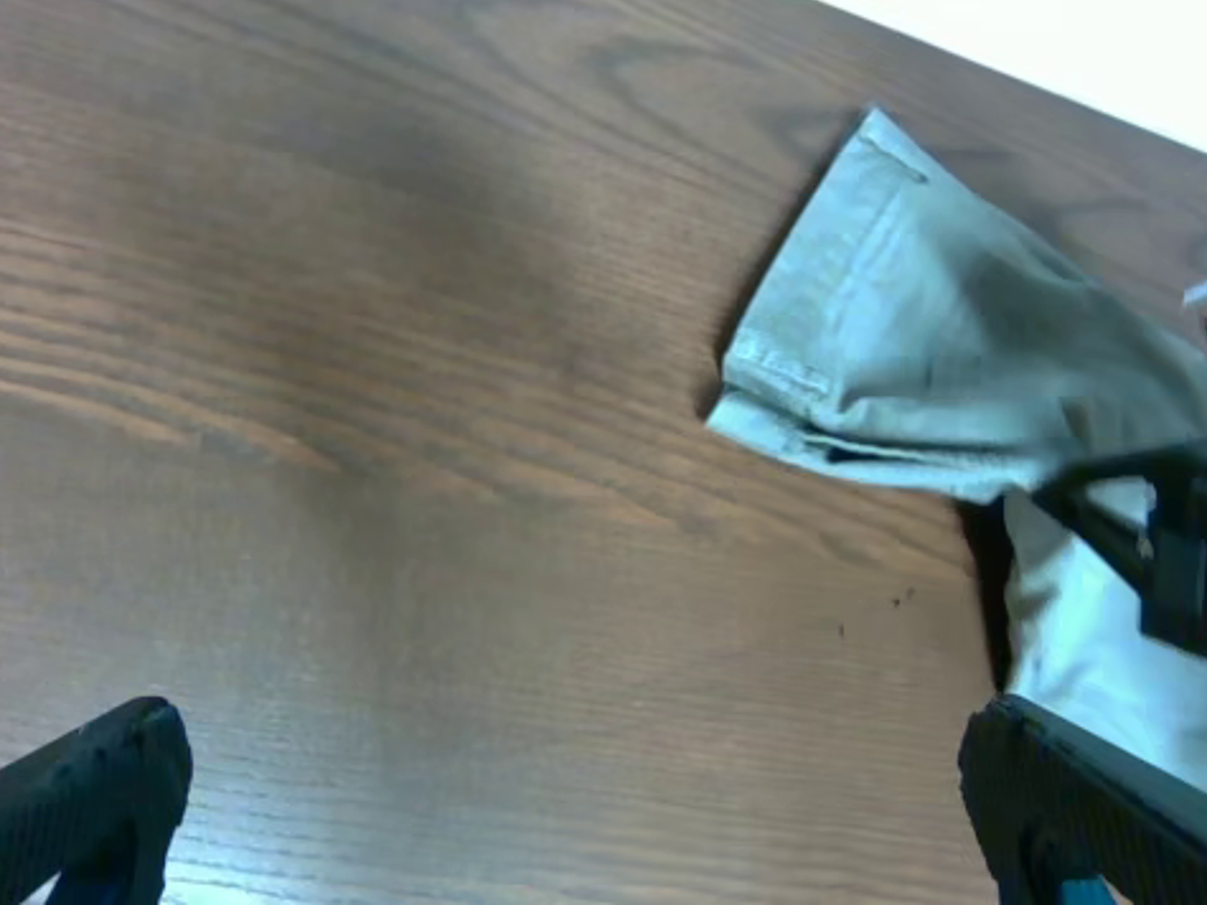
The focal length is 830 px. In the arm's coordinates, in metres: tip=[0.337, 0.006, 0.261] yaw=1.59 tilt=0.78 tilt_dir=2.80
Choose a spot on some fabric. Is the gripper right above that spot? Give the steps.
Fabric: at (938, 367)
Going straight down, the gripper lands at: (362, 689)
Error right in the image ≈ 0.308 m
Error up in the image ≈ 0.178 m
Image right, in the arm's axes = (cos(yaw), sin(yaw)) = (cos(1.59), sin(1.59)) = (-0.019, 1.000)
Image up, in the arm's axes = (-sin(yaw), cos(yaw)) = (-1.000, -0.019)
Move = error right · image right + error up · image up = 0.308 · (-0.019, 1.000) + 0.178 · (-1.000, -0.019) = (-0.184, 0.305) m
Target = tip + move = (0.337, 0.006) + (-0.184, 0.305) = (0.153, 0.311) m
Length of the move = √((-0.184)² + 0.305²) = 0.356 m
Lined up (within 0.02 m)? 0.356 ≥ 0.02, so no
